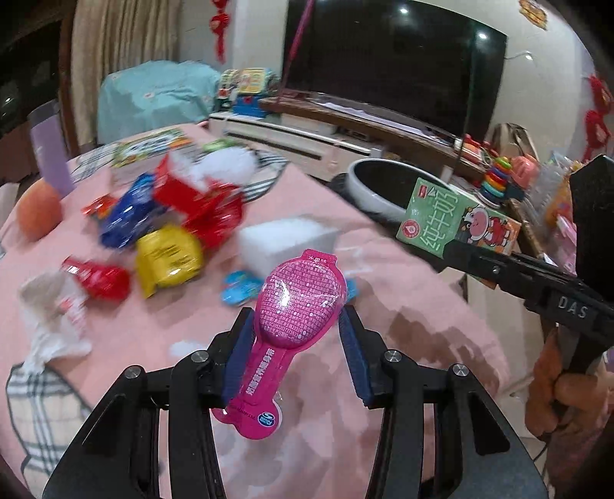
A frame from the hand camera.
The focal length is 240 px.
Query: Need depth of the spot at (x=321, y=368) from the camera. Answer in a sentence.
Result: Measured from the camera, the spot at (x=321, y=368) is 0.150 metres away.
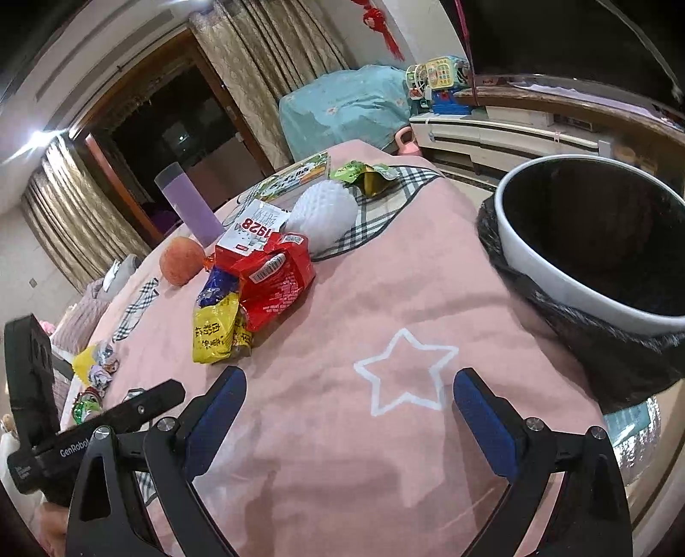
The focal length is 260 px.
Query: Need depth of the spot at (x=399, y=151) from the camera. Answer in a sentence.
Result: Measured from the camera, the spot at (x=399, y=151) is 1.506 metres away.
